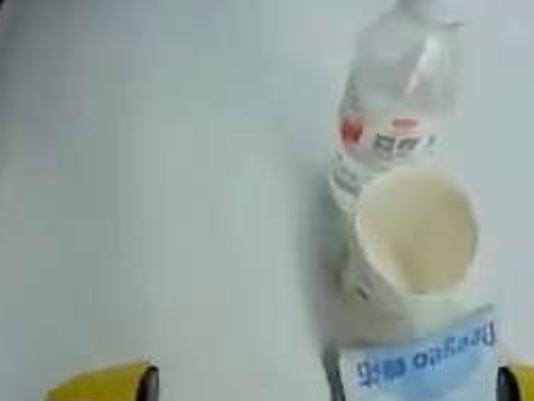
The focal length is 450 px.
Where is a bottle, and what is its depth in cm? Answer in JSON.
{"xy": [401, 83], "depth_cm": 20.9}
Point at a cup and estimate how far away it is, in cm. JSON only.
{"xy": [414, 228], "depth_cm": 22.5}
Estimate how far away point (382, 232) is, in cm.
22.2
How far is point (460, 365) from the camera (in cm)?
24.0
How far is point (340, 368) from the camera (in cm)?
23.2
